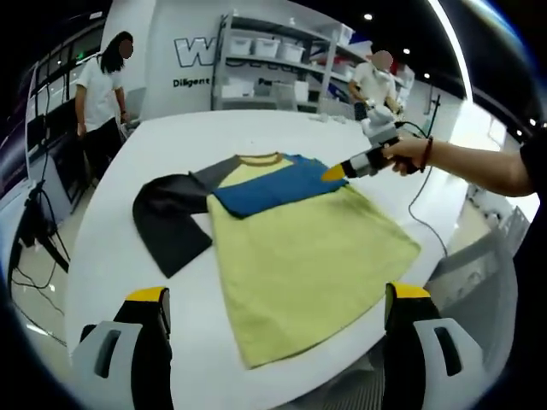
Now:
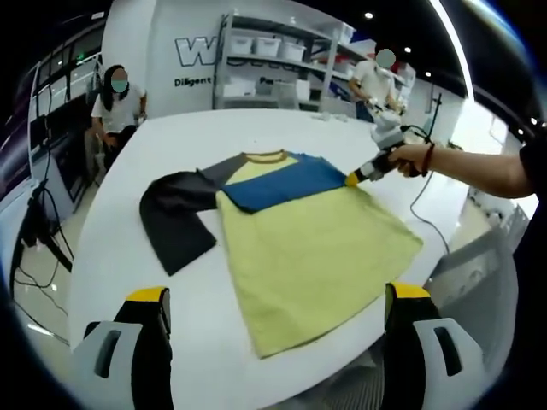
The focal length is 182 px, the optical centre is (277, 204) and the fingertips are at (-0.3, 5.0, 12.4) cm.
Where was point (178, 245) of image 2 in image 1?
[172, 247]
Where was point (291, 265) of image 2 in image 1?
[282, 272]
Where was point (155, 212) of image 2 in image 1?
[148, 215]
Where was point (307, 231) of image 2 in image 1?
[301, 235]
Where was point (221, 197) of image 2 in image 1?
[212, 201]
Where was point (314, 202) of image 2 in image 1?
[308, 205]
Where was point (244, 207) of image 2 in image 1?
[235, 212]
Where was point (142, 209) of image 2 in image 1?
[135, 212]
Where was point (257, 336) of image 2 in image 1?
[246, 347]
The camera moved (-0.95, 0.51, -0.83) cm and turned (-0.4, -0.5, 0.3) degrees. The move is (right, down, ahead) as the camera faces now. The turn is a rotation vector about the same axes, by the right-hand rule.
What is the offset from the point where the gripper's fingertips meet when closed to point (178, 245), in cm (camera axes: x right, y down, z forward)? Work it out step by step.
Match in image 1: (172, 247)
Lens distortion: too large to triangulate
Depth by eye ≈ 22.9 cm
Right of the camera ≈ -14.3 cm
Down from the camera ≈ 5.8 cm
From the fingertips = (right, down, depth) - fingertips = (-14.3, 5.8, 22.9) - (-0.3, 5.0, 12.4) = (-14.0, 0.8, 10.5) cm
Is that point where the fingertips would close? no
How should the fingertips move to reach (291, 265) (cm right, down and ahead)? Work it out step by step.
Match in image 1: (282, 272)
Lens distortion: small
Without the rotation = (282, 272) rotated by (0.4, 0.5, -0.3) degrees = (284, 271)
Parallax in x = 284 - 291 = -7 px, too small to triangulate
Depth by eye ≈ 23.6 cm
Right of the camera ≈ 1.8 cm
Down from the camera ≈ 8.2 cm
From the fingertips = (right, down, depth) - fingertips = (1.8, 8.2, 23.6) - (-0.3, 5.0, 12.4) = (2.1, 3.2, 11.2) cm
Is that point where the fingertips would close? no
